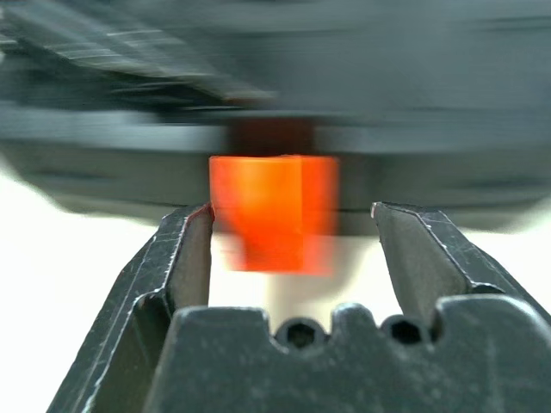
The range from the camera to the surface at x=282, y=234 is 10.2 cm.
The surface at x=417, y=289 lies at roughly 7.9 cm from the camera.
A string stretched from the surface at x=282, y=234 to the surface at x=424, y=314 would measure 4.4 cm.
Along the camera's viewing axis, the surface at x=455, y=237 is 7.2 cm out.
